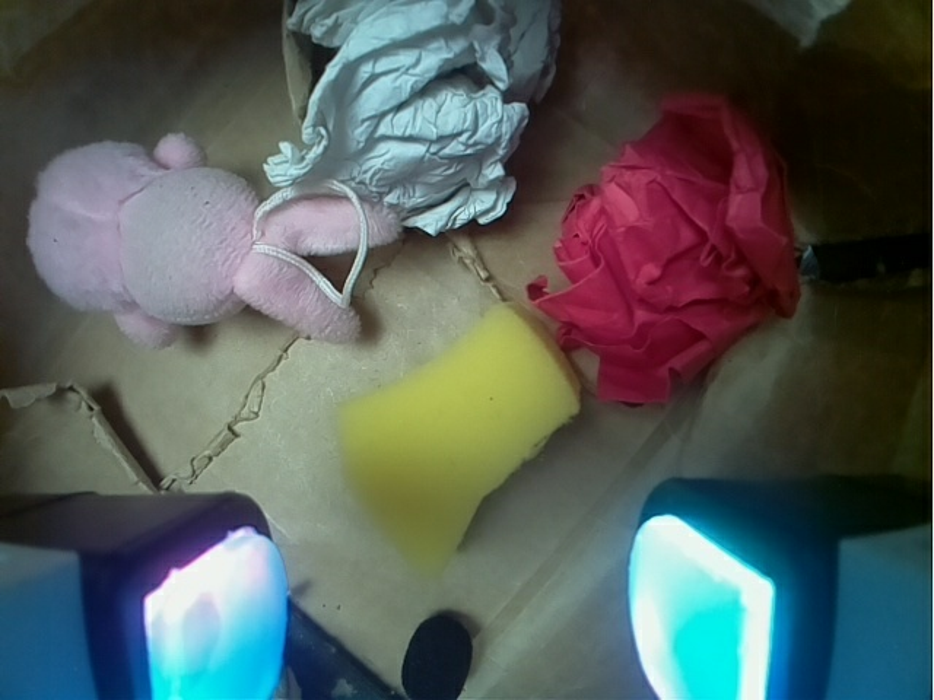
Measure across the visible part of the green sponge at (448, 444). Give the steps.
Physical size ≈ 5.3 cm
Edge pixels: (366, 508), (563, 355)
Apparent size = √((563 - 366)² + (508 - 355)²) = 249 px
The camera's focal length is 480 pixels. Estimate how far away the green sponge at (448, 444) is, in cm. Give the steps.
Distance = focal length × physical size / apparent size = 480 × 5.3 / 249 = 10.2 cm
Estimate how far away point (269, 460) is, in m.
0.136
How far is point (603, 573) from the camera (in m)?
0.126
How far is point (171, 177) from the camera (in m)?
0.105
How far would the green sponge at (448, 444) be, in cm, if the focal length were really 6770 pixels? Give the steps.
Distance = focal length × physical size / apparent size = 6770 × 5.3 / 249 = 144.1 cm
